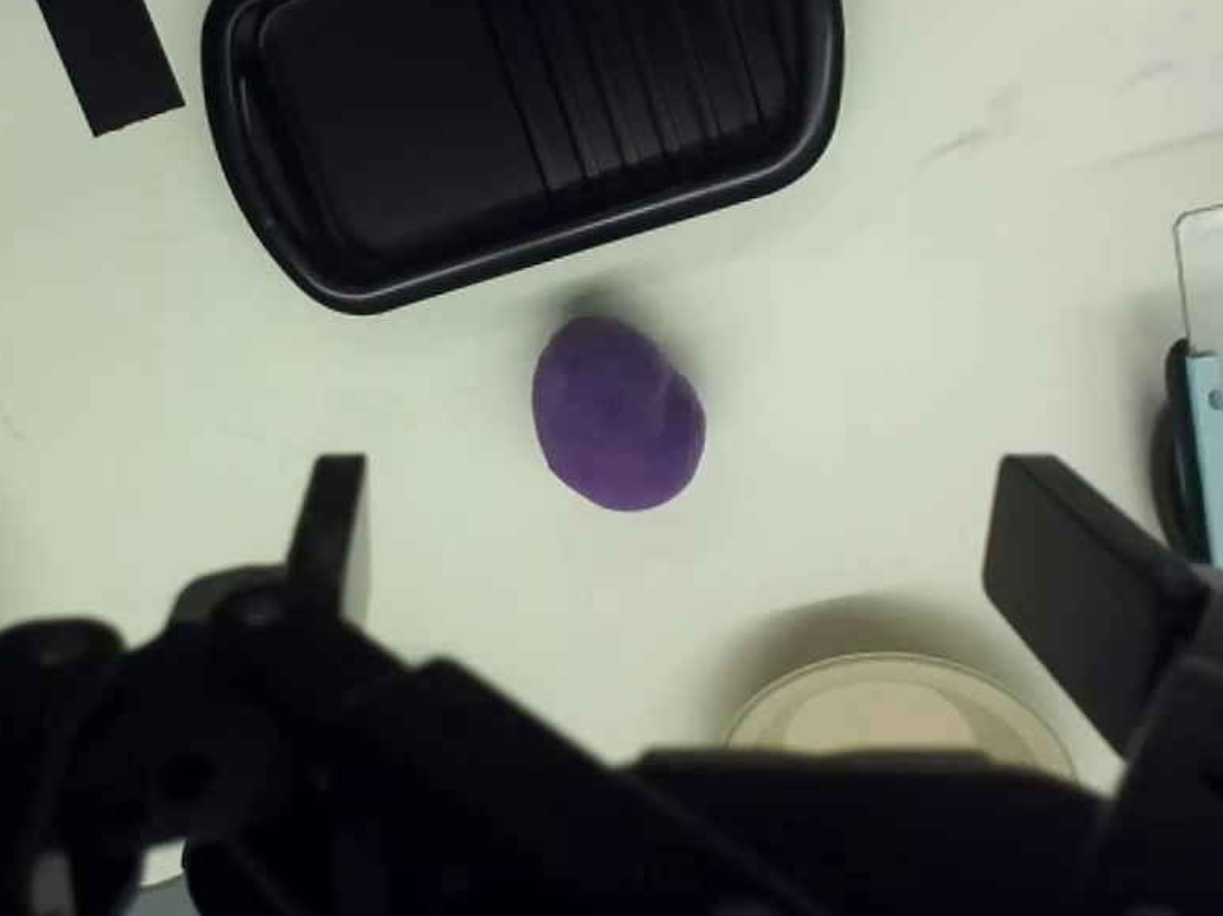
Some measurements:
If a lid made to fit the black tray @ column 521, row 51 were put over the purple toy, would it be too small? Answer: No.
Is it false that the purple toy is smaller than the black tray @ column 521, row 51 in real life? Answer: No.
